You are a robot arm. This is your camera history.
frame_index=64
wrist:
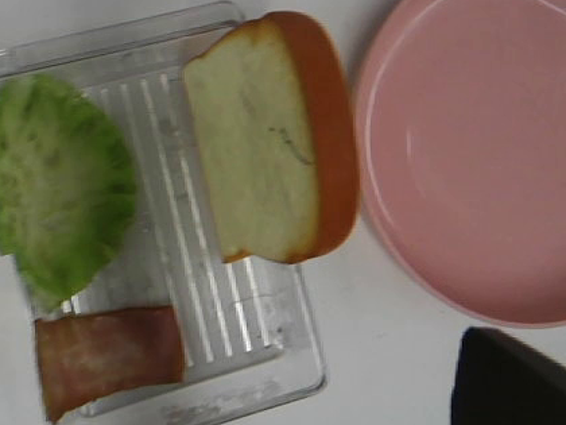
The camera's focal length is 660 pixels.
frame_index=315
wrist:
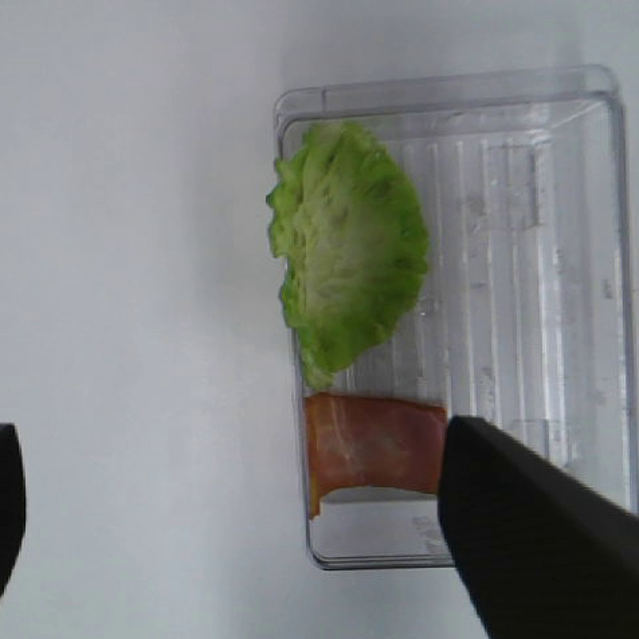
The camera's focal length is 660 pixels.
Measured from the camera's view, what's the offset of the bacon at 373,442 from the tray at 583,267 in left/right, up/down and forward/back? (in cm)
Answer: 9.5 left; 8.2 down; 0.5 forward
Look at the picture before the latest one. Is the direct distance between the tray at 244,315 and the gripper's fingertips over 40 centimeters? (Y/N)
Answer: N
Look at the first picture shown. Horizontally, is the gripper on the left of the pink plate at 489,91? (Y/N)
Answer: Y
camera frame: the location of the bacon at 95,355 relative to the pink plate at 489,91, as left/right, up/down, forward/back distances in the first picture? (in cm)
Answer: 22.6 left; 14.7 down; 3.8 back
